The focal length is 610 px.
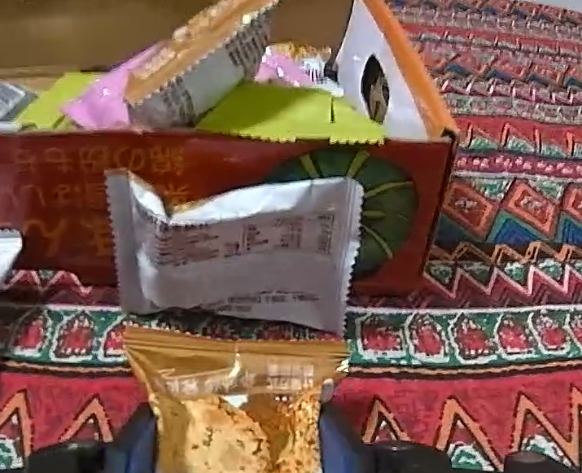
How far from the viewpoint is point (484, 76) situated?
1.467 ft

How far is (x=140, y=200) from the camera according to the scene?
0.574 feet

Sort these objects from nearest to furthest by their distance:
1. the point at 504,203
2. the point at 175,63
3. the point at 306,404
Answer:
1. the point at 306,404
2. the point at 175,63
3. the point at 504,203

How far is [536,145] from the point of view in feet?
1.16

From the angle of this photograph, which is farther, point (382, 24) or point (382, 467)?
point (382, 24)

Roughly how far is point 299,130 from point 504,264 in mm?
122

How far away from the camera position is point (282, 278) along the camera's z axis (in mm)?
199

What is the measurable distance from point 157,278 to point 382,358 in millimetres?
82

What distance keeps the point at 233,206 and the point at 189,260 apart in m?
0.02

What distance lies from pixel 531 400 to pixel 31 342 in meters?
0.18

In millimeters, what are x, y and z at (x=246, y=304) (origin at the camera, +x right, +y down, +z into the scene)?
(-15, 23, 205)

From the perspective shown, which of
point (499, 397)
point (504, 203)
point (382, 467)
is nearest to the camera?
point (382, 467)

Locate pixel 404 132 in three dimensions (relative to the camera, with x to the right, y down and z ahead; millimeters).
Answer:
(46, -42, 240)

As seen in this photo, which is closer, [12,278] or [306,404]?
[306,404]

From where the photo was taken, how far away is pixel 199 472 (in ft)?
0.40

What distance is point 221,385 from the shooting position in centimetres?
14.0

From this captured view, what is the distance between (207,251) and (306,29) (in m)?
0.25

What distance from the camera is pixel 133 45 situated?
1.287 ft

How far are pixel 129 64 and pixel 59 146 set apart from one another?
3.81 inches

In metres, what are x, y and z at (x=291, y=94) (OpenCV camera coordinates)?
(0.000, -0.048, 0.200)

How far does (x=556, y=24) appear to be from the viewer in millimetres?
620

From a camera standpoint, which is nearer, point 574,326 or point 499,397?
point 499,397

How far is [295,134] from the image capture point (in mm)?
186
